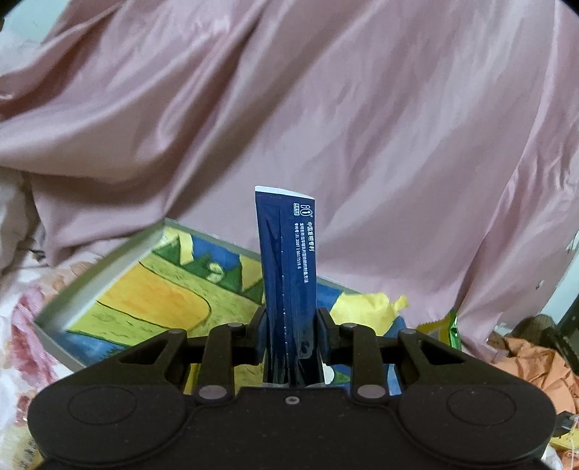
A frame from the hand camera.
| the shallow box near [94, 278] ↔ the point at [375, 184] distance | 0.38 m |
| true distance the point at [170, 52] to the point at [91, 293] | 0.29 m |
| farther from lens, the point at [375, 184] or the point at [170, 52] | The point at [375, 184] |
